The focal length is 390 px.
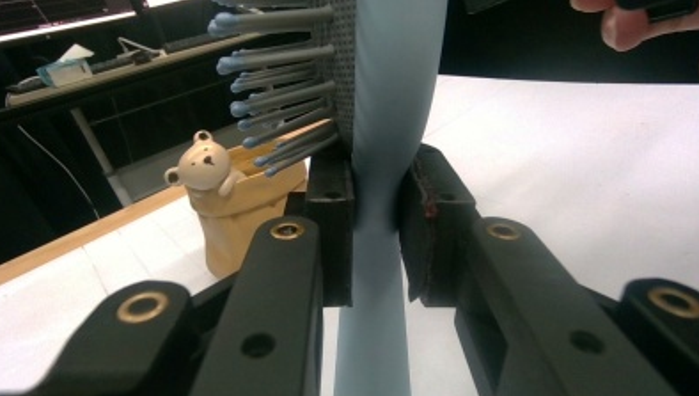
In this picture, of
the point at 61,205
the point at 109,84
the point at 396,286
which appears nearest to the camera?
the point at 396,286

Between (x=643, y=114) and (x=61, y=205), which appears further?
(x=61, y=205)

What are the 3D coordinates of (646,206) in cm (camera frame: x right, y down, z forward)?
(19.3, 0.6, 24.5)

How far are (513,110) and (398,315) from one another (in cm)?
38.3

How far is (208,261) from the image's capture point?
25.5cm

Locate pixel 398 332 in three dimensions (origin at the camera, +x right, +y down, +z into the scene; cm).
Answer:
(1.4, 3.7, 10.6)

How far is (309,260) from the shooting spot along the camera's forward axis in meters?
0.07

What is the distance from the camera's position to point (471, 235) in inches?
3.07

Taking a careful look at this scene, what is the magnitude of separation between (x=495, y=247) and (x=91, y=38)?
5.513ft

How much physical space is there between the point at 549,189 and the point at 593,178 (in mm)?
35

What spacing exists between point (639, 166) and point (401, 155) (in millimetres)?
283

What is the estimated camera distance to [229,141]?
5.948ft

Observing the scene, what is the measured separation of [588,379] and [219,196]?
20.1 centimetres

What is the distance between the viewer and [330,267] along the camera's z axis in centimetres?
8.6

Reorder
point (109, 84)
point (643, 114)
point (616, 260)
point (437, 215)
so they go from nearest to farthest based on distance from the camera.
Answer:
point (437, 215) → point (616, 260) → point (643, 114) → point (109, 84)

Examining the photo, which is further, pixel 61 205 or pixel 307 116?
pixel 61 205

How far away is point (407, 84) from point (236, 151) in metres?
0.21

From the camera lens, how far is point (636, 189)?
10.35 inches

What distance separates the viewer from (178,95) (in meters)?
1.62

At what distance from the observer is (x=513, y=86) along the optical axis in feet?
1.62

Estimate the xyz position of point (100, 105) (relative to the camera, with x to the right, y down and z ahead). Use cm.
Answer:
(-93.2, -34.5, 144.1)

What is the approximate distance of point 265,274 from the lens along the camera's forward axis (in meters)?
0.07
